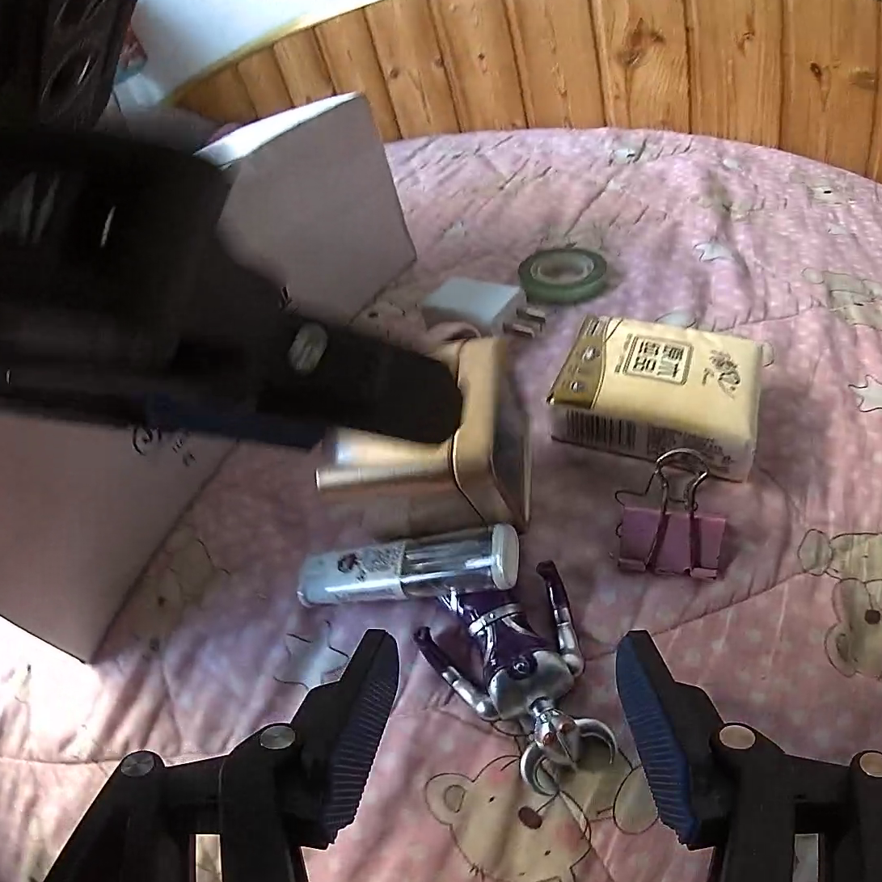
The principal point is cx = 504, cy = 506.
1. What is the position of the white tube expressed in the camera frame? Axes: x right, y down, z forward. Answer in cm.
(-2.9, 1.9, 14.7)
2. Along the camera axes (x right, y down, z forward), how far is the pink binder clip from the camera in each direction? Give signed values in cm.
(5.2, 0.6, 14.9)
